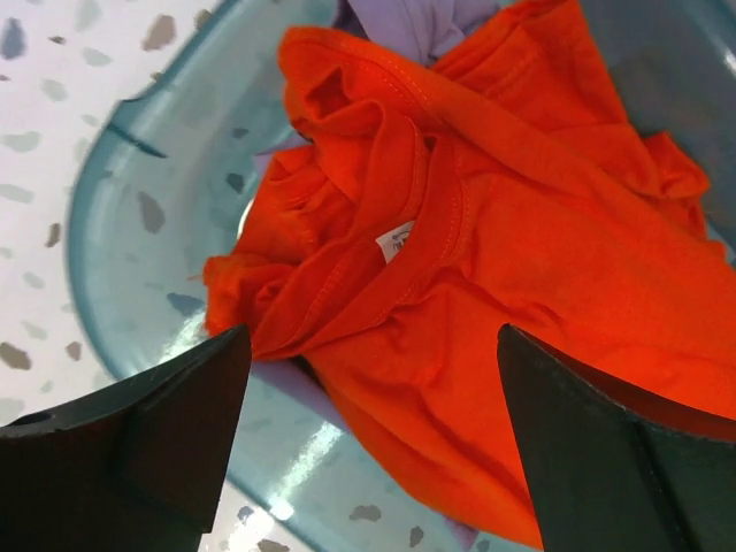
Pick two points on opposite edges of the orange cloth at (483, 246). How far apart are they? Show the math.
True size ≈ 18.1 cm
Edge pixels: (316, 370), (636, 133)
Size in pixels = √((636 - 316)² + (370 - 133)²) = 398 px
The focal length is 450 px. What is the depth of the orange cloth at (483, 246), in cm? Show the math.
Depth = focal length × true size / size in pixels = 450 × 18.1 / 398 = 20.5 cm
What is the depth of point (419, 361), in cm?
21.8
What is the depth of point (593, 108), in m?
0.20
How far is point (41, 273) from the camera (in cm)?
24.4
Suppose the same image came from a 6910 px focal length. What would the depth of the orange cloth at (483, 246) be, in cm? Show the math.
Depth = focal length × true size / size in pixels = 6910 × 18.1 / 398 = 314.2 cm
